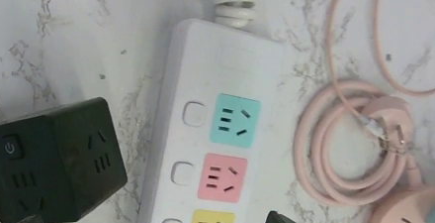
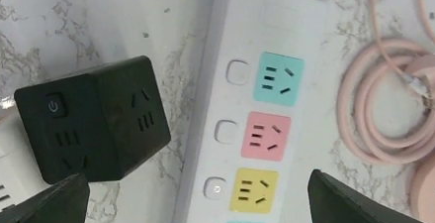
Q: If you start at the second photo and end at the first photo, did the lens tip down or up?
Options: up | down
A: up
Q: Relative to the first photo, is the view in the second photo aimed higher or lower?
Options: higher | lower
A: lower
